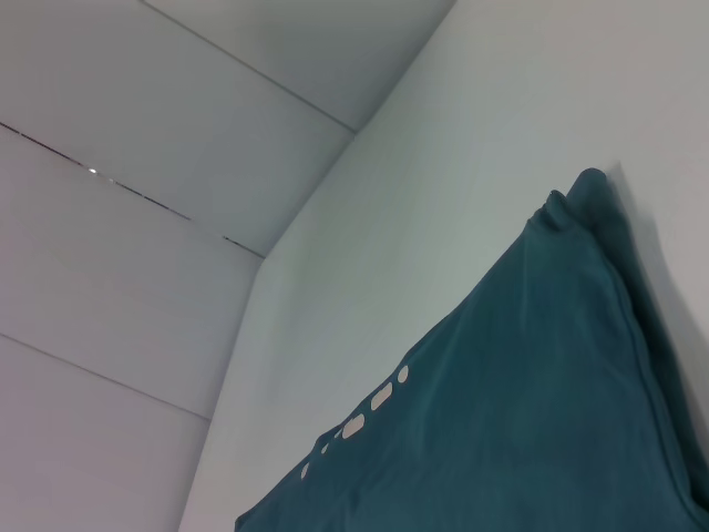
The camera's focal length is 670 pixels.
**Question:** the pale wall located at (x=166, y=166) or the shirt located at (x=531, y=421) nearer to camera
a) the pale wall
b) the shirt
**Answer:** b

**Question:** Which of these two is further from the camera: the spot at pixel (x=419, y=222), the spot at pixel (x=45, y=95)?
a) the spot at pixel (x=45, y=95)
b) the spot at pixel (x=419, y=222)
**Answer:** a

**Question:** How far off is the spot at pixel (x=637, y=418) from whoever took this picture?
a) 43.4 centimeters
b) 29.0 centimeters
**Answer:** b

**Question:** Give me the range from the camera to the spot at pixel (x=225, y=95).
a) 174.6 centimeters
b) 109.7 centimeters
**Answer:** b

